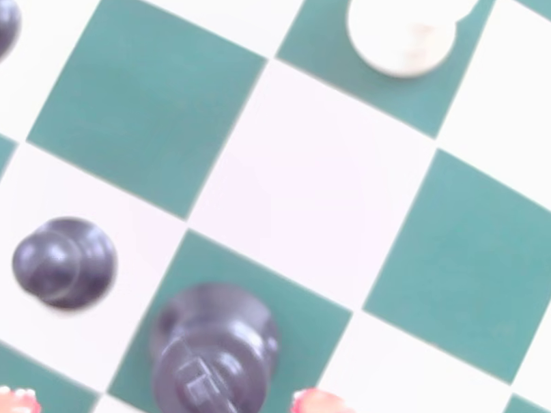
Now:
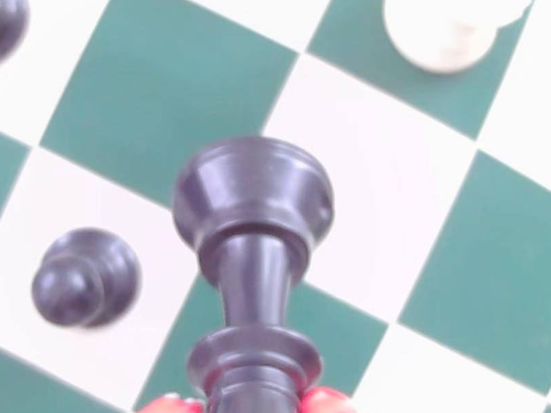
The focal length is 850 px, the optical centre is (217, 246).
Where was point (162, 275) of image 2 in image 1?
[136, 265]
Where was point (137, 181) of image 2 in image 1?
[116, 175]
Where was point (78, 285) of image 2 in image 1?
[56, 258]
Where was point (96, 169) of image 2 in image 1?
[78, 163]
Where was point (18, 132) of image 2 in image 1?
[6, 129]
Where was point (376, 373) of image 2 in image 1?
[342, 359]
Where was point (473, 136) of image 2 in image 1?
[433, 135]
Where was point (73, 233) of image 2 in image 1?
[54, 221]
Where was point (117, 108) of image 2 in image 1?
[98, 107]
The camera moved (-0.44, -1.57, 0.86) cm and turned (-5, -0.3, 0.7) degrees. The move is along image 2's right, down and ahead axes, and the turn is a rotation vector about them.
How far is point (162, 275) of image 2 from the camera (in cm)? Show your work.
Match in image 1: (136, 265)
Lens distortion: small
With the camera's turn undone = (136, 265) rotated by (5, 0.3, -0.7) degrees = (140, 192)
Disparity in y = 192 - 275 = -83 px
Pixels from centre = 192 - 246 = -54 px
Depth = (focal length * move down - pixels from centre * move ahead) / disparity = (850 * (-1.57) - (-54) * 0.86) / (-83) = (-1334.5 - (-46.44)) / (-83) = -1288.06 / (-83) = 15.5 cm
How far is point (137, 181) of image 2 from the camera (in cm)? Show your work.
Match in image 1: (116, 175)
Lens distortion: small
With the camera's turn undone = (116, 175) rotated by (5, 0.3, -0.7) degrees = (118, 101)
Disparity in y = 101 - 181 = -80 px
Pixels from centre = 101 - 246 = -145 px
Depth = (focal length * move down - pixels from centre * move ahead) / disparity = (850 * (-1.57) - (-145) * 0.86) / (-80) = (-1334.5 - (-124.7)) / (-80) = -1209.8 / (-80) = 15.1 cm
